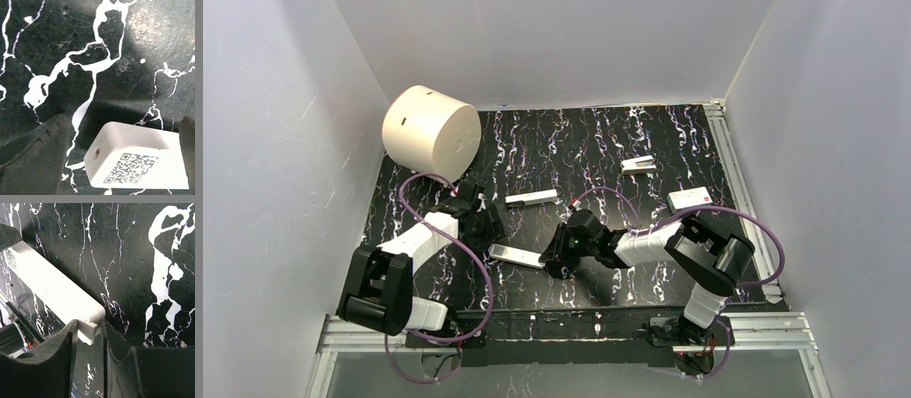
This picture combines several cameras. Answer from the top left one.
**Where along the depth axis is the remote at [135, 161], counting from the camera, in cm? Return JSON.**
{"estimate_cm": 14.7}

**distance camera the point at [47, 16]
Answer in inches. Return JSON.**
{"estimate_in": 4.6}

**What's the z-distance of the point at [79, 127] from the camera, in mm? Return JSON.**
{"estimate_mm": 159}

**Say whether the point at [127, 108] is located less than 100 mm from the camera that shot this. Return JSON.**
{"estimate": false}

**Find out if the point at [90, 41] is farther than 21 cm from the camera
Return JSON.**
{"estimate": false}

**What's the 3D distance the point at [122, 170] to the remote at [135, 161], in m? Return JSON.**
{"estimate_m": 0.010}

